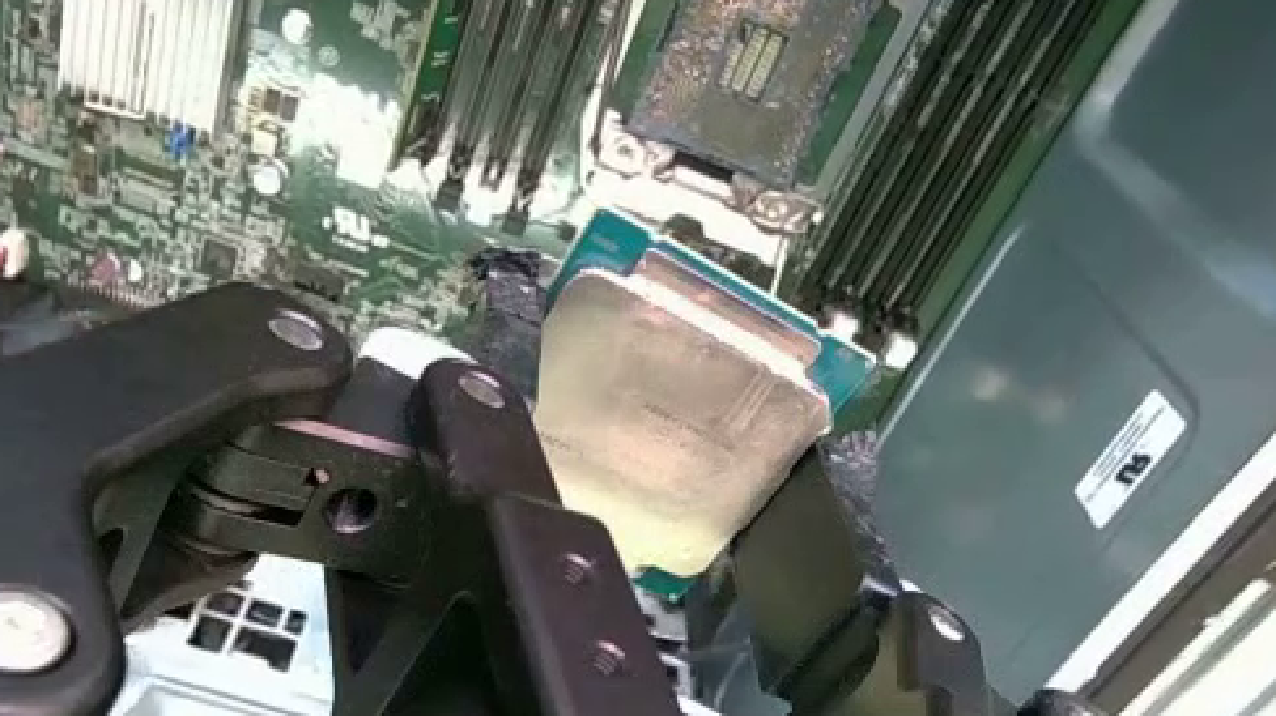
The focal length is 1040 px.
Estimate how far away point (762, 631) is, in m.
0.14
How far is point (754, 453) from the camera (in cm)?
14.8
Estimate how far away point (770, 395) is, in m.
0.14
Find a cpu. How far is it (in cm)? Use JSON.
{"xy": [668, 382], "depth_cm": 14.1}
